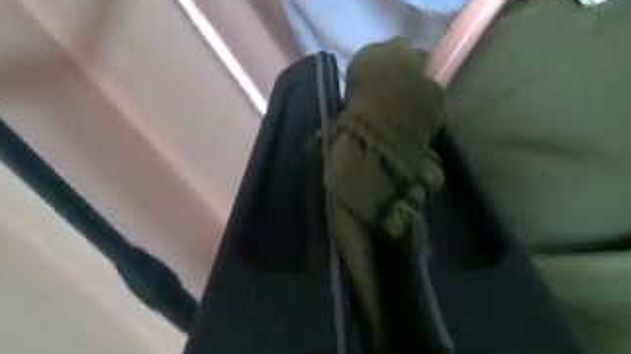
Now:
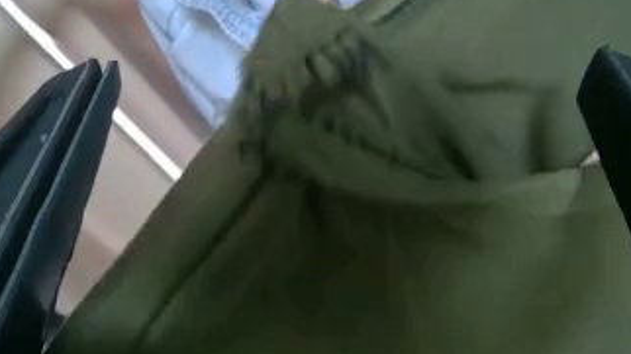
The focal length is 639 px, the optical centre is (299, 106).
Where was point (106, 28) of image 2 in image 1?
out of view
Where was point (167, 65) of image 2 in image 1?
[280, 1]
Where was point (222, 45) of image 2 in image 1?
out of view
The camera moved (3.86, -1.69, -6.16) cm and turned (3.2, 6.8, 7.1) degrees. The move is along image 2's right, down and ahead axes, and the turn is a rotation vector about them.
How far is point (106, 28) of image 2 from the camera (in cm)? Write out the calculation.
In image 1: out of view, so can't triangulate
Depth ≈ 63.9 cm
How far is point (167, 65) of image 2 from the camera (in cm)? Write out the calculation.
In image 1: (280, 1)
Lens distortion: small
Without the rotation = (280, 1) rotated by (-3.2, -6.8, -7.1) degrees = (193, 44)
Parallax in x = 193 − 167 = 26 px
Pixels from centre = 193 − 299 = -106 px
Depth = (focal length × move right − pixels from centre × move ahead) ÷ parallax = (639 × 3.86 − (-106) × (-6.16)) ÷ 26 = (2466.54 − 652.96) ÷ 26 = 1813.58 ÷ 26 = 69.8 cm
